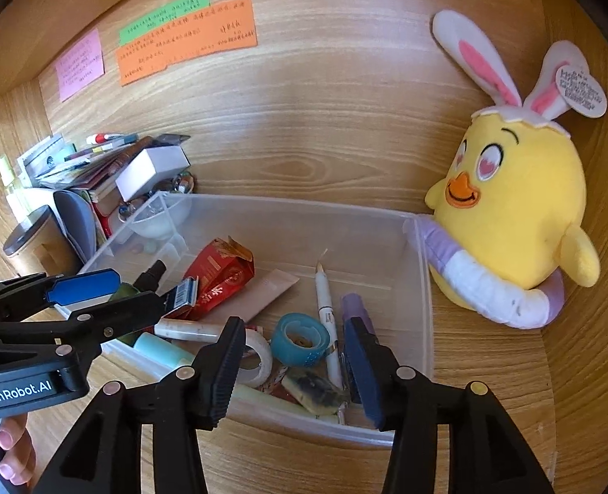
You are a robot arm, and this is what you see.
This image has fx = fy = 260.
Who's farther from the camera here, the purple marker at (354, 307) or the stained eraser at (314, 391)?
the purple marker
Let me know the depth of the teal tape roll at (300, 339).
6.7 inches
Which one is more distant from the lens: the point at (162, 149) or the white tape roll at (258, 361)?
the point at (162, 149)
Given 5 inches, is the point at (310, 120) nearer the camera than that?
no
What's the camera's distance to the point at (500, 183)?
5.1 inches
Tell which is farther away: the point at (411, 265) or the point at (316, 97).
the point at (316, 97)
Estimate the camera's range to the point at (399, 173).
10.7 inches
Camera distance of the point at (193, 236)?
10.7 inches
